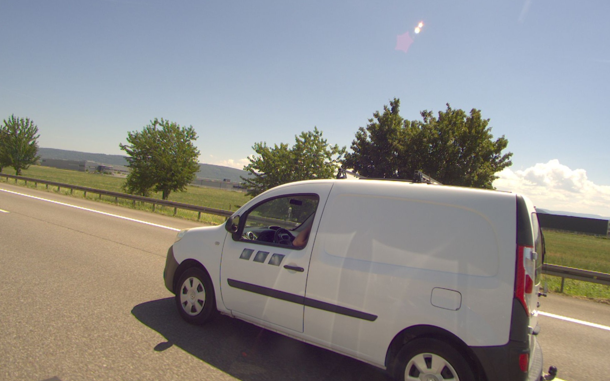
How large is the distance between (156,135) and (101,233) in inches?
819

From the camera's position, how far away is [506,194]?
8.73 ft

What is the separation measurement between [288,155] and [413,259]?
60.1 feet

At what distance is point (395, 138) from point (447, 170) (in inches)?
137

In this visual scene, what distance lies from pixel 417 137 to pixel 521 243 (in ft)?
50.7

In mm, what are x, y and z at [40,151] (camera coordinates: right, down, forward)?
(-32795, -4650, 46607)

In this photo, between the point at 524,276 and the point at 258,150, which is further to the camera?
the point at 258,150

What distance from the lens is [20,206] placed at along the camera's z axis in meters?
15.1

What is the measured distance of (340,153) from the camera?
20626mm

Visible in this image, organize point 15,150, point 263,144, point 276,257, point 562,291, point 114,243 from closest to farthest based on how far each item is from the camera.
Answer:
point 562,291 → point 276,257 → point 114,243 → point 263,144 → point 15,150

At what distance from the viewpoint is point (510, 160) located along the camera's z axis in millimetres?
16284

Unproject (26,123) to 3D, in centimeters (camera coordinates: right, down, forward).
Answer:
(-3593, -835, 4877)

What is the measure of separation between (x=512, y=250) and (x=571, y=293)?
423 millimetres

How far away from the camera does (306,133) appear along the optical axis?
21607 millimetres

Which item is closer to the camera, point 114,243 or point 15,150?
point 114,243

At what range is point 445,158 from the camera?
16.6 metres

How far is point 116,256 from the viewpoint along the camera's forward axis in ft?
24.6

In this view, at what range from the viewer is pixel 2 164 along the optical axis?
46.8 m

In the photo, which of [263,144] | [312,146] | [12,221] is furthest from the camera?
[263,144]

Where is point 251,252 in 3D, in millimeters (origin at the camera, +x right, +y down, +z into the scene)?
(-545, 614, 3712)

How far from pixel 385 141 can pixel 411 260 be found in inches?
664

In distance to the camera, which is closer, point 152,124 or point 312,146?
point 312,146

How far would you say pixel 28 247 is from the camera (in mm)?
7271
